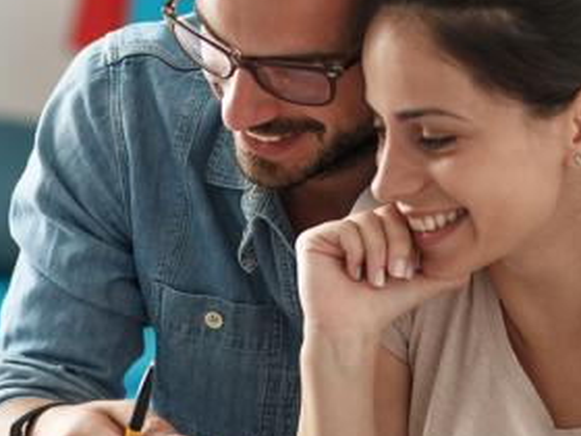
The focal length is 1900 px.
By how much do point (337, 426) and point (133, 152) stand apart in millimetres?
386

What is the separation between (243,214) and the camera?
1.66 m

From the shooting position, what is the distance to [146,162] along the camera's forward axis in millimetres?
1691

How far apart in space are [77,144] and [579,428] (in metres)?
0.54

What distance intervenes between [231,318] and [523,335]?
0.97 feet

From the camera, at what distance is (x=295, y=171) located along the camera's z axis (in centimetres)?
152

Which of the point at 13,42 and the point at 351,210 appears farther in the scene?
the point at 13,42

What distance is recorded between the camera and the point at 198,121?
1.69m

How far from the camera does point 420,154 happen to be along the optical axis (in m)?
1.32

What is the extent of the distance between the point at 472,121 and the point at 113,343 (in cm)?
51

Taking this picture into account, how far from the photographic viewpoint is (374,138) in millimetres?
1519

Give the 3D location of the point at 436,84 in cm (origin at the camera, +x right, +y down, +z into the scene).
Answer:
(10, -9, 130)

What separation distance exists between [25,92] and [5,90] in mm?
57

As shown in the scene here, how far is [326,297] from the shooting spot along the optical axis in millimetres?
1414

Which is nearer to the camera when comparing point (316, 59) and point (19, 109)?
point (316, 59)

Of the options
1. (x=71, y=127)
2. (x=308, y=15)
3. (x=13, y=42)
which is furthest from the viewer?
(x=13, y=42)

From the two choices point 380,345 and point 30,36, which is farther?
point 30,36

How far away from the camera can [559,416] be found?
4.74 ft

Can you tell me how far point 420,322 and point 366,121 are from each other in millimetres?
163

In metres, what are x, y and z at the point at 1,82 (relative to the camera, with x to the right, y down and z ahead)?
(-0.63, -0.30, 4.13)

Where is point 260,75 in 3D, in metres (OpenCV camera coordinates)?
(-0.02, -0.11, 1.46)

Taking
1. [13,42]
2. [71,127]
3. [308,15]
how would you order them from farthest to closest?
[13,42] > [71,127] > [308,15]

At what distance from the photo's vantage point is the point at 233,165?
1.67m
